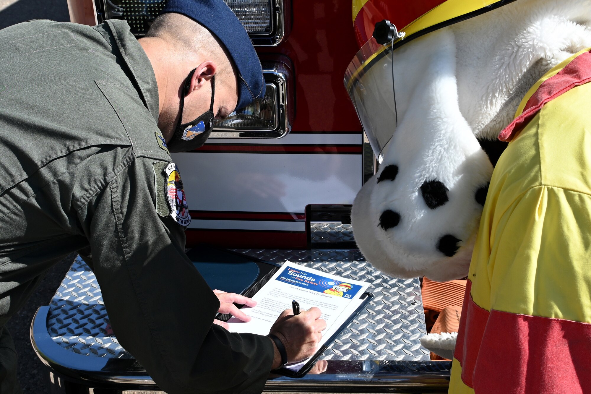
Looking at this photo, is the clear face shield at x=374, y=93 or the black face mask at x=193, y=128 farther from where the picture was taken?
The black face mask.
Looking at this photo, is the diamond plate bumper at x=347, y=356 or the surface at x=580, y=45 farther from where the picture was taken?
The diamond plate bumper at x=347, y=356.
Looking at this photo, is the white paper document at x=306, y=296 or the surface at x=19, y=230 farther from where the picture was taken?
The white paper document at x=306, y=296.
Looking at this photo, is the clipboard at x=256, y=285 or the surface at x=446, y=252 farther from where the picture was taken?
The clipboard at x=256, y=285.
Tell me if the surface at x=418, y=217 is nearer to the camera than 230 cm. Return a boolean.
True
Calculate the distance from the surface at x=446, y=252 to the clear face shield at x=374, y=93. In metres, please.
They're about 0.302 m apart.
